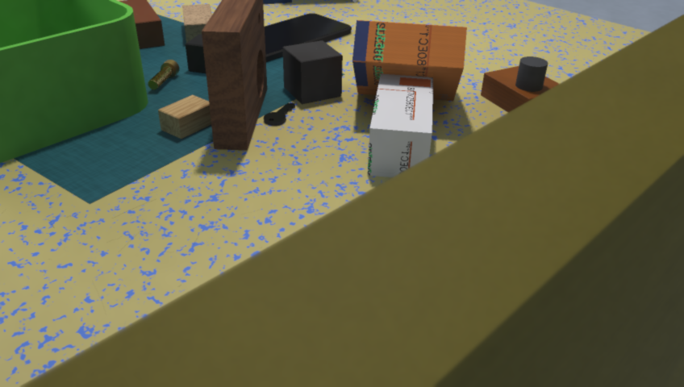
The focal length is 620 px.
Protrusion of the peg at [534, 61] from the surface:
2 cm
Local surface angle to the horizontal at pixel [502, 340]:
90°
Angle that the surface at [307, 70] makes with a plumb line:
0°
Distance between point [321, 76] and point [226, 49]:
13 cm
